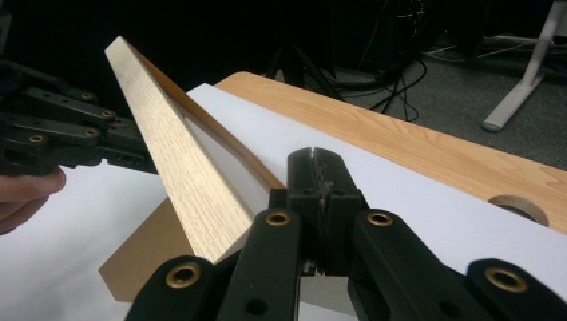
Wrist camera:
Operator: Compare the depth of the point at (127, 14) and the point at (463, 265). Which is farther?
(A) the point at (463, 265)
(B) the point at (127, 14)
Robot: B
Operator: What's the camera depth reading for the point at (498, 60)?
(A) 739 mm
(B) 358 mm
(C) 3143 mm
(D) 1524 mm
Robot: D
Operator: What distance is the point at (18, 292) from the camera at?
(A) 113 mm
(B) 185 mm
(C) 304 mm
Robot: C
